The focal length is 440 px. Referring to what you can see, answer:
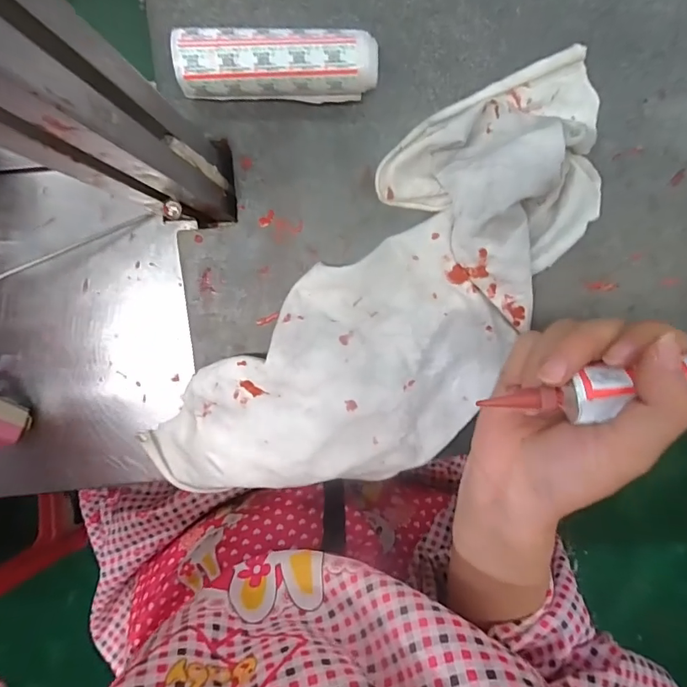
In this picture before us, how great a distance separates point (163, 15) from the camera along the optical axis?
0.916ft

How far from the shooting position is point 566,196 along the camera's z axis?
0.894ft

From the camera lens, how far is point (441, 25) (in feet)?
0.902

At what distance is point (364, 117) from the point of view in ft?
0.928

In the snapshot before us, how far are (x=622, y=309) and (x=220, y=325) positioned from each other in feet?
0.888

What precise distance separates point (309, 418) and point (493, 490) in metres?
0.126

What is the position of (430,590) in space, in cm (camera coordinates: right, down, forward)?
(6.6, 18.3, 33.0)

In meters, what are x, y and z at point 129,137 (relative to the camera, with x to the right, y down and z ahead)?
(-0.086, -0.084, 0.185)

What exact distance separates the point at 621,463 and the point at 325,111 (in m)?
0.257

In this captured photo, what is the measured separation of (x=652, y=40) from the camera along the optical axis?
26.6 cm

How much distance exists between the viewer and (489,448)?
22.2 cm

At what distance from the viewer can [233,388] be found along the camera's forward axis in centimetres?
29.4

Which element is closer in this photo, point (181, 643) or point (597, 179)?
point (181, 643)

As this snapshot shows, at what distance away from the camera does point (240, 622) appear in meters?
0.250

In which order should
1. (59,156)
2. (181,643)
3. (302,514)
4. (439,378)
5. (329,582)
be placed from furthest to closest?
(302,514), (439,378), (329,582), (181,643), (59,156)

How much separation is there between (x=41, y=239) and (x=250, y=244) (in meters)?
0.145

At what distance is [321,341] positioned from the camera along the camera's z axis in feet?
0.934

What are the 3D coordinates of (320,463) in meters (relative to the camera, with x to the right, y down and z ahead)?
(-0.014, 0.081, 0.302)

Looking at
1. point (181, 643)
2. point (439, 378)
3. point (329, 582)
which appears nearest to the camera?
point (181, 643)

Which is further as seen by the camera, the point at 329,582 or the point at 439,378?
the point at 439,378

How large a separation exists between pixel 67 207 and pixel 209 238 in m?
0.103

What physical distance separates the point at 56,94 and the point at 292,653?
0.244 m
